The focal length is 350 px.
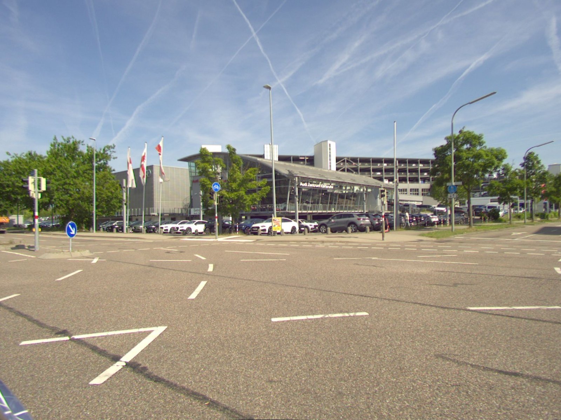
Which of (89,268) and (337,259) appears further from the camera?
(337,259)

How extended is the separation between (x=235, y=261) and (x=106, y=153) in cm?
4470

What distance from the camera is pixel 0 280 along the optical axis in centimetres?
820

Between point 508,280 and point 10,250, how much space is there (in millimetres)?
19588

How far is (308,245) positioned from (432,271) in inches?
388

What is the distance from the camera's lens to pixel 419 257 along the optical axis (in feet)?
38.5

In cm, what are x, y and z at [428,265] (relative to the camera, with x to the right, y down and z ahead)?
(405, 147, 972)

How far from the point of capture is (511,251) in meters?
13.4

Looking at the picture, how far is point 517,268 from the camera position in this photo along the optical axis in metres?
8.86

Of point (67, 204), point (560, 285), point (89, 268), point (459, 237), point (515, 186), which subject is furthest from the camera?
point (67, 204)

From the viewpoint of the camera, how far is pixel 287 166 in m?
53.4

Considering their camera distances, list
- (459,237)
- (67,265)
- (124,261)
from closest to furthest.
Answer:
(67,265) < (124,261) < (459,237)

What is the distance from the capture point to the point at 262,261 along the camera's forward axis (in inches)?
429

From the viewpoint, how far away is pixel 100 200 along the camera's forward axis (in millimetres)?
41611

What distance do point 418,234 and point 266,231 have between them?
11033mm

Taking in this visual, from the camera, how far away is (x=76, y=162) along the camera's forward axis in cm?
5041

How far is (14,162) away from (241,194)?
130 ft

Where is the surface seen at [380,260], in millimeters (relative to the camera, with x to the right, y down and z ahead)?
(3114, 1522, 10989)

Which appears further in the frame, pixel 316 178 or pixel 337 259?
pixel 316 178

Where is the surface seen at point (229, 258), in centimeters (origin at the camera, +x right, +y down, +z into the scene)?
(-173, 161, 1177)

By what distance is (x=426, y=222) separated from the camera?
110ft

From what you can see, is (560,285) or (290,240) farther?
(290,240)

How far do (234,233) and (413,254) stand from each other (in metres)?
15.6
